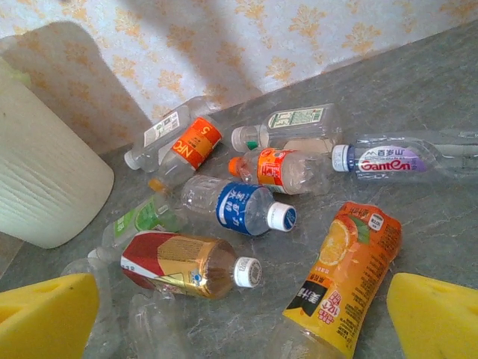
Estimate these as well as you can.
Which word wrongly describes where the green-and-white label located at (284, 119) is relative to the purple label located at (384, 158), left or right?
right
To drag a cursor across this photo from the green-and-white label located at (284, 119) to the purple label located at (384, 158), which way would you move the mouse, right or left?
right
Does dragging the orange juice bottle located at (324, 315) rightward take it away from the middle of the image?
yes
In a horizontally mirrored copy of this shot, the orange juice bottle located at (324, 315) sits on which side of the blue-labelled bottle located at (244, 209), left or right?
left
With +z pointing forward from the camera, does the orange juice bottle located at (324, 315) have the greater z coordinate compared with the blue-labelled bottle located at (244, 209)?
no
